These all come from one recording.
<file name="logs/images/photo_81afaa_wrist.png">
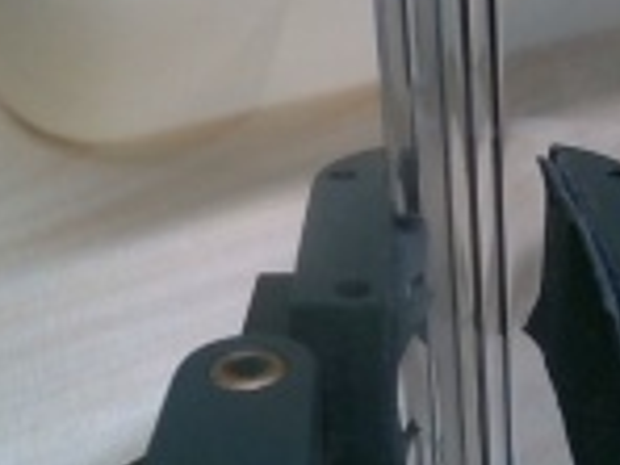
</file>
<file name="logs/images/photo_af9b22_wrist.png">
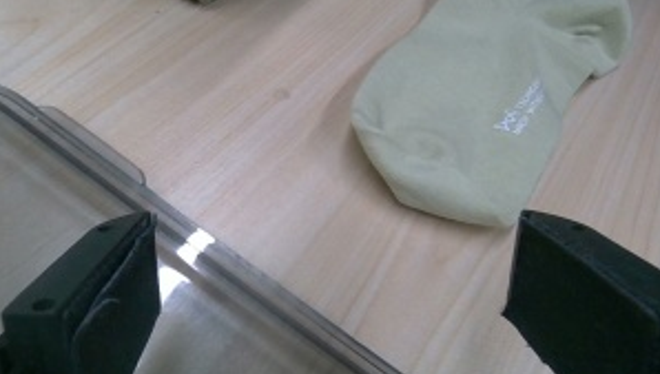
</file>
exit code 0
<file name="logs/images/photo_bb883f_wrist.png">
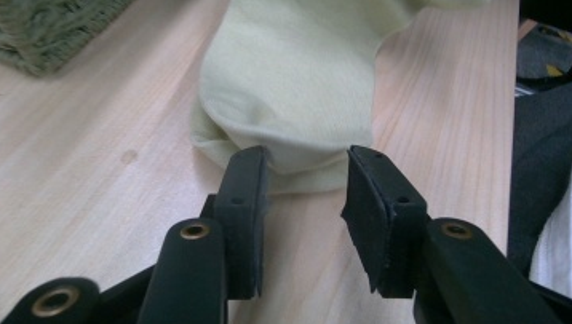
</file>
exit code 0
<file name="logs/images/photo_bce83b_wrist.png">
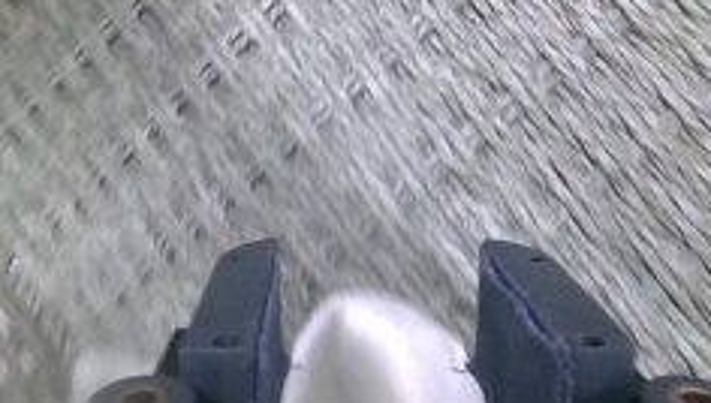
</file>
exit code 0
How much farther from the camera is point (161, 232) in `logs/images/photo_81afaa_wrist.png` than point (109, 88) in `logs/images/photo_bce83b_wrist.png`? 39 millimeters
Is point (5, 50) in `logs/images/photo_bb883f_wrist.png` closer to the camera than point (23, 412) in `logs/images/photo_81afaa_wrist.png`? yes
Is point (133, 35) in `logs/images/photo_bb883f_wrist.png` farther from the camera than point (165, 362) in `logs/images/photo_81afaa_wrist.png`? no
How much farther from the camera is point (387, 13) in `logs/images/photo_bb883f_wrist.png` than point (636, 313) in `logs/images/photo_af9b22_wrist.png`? 83 millimeters
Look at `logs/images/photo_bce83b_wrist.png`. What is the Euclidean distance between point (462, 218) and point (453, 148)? 16 millimeters
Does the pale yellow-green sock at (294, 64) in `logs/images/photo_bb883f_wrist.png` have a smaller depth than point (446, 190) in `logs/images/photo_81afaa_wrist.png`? no
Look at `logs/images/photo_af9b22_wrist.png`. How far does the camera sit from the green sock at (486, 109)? 206 millimeters
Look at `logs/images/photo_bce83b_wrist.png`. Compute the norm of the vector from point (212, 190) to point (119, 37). 48 millimeters
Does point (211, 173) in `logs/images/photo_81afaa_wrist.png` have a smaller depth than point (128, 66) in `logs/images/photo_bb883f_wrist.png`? no
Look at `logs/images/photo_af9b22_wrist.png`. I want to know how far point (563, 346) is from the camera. 86 millimeters
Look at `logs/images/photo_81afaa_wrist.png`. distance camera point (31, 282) 196 millimeters
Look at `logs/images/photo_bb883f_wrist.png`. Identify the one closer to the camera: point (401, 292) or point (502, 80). point (401, 292)
